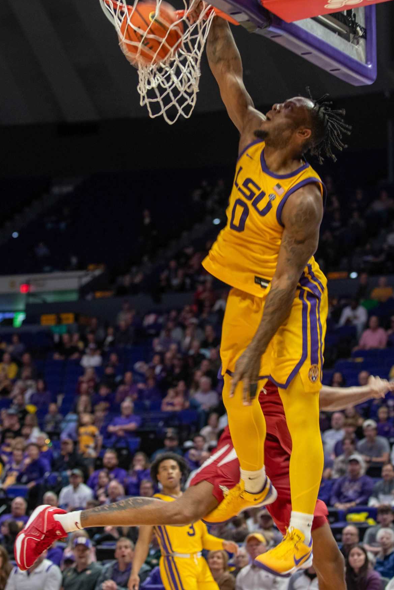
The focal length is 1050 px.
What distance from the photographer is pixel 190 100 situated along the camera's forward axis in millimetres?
5844

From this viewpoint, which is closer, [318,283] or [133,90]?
[318,283]

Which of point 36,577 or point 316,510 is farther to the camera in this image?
point 36,577

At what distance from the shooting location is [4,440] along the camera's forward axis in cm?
1710

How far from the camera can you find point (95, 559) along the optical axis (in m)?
11.6

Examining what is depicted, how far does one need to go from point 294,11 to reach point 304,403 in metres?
2.01

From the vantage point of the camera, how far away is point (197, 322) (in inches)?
782

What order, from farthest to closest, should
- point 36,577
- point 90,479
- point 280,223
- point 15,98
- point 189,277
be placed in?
point 15,98, point 189,277, point 90,479, point 36,577, point 280,223

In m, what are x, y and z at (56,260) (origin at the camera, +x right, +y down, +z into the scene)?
(-3.63, -0.91, 27.20)

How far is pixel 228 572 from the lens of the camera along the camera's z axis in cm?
1053

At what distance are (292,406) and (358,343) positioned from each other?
1277 cm

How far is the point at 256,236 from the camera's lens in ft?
17.6

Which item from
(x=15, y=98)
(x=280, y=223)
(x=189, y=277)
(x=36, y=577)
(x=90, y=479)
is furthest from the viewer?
(x=15, y=98)

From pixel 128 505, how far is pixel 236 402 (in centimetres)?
93

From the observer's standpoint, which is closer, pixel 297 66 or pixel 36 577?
pixel 36 577

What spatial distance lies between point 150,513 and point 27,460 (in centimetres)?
1008

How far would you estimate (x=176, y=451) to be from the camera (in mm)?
14393

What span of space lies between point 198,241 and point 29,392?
7.61 m

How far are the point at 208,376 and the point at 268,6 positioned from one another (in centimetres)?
1220

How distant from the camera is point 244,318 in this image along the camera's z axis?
17.8 ft

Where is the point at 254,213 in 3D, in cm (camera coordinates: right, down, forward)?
(29, -41, 533)

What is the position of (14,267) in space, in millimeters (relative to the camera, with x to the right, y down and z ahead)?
(-4738, -715, 27261)

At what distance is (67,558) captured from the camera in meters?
11.7
